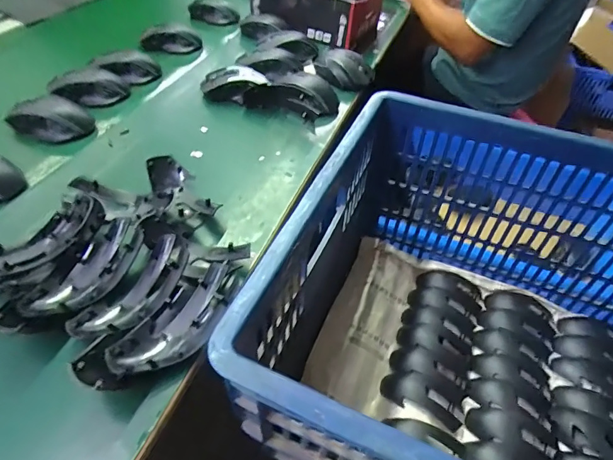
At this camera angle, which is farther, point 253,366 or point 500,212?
point 500,212

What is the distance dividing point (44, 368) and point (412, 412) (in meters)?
0.453

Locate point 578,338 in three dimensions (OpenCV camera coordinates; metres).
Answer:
(0.448, 0.179, 0.654)

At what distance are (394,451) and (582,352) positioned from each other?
1.803 ft

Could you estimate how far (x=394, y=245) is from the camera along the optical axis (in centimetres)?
74.8

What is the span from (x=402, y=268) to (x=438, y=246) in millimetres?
77

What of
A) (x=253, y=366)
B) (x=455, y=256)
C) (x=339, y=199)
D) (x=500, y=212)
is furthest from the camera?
(x=455, y=256)

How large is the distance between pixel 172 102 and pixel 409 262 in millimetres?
494

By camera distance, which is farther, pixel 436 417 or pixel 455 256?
pixel 455 256

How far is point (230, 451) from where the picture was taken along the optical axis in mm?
727

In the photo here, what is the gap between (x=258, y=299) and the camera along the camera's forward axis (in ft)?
1.068

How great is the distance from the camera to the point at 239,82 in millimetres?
605

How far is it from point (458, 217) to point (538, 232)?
120 mm

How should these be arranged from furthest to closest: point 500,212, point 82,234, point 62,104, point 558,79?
1. point 558,79
2. point 500,212
3. point 62,104
4. point 82,234

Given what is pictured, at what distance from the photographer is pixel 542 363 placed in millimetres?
630

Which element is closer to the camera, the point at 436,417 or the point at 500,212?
the point at 436,417

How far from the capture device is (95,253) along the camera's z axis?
397 mm

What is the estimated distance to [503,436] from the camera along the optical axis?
21.38 inches

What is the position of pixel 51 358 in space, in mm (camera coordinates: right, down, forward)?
(-218, 110, 340)

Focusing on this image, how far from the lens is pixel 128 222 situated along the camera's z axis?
1.324ft

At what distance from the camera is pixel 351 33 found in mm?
774

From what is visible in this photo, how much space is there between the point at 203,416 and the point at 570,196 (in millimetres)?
687

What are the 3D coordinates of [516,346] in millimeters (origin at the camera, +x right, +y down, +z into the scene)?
(335, 185, 634)
